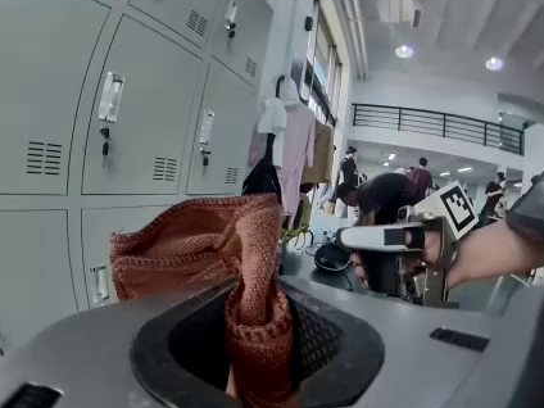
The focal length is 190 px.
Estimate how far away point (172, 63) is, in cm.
44.3
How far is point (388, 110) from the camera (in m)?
4.257
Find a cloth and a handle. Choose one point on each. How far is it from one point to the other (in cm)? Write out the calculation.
Cloth: at (317, 173), depth ≈ 169.4 cm
Handle: at (114, 84), depth ≈ 34.7 cm
Difference across the image ≈ 93.6 cm
Depth difference = 169.4 - 34.7 = 134.7 cm
Straight-line distance = sqrt(difference across the image^2 + depth difference^2) = sqrt(93.6^2 + 134.7^2) = 164.0 cm
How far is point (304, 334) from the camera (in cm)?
6.7
